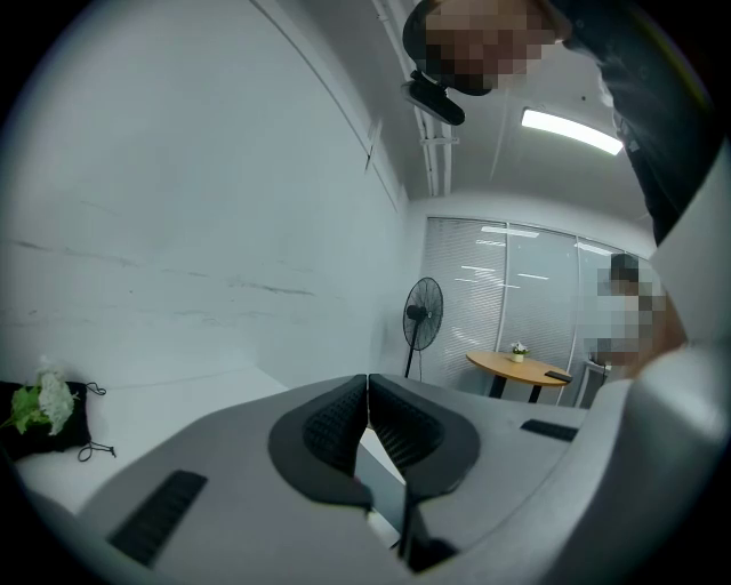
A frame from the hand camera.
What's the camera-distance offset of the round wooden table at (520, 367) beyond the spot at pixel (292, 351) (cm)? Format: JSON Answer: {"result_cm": 41.3}
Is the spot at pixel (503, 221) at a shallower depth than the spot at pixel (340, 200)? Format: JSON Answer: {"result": false}
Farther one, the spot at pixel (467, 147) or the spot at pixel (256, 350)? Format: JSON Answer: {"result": "spot at pixel (467, 147)"}
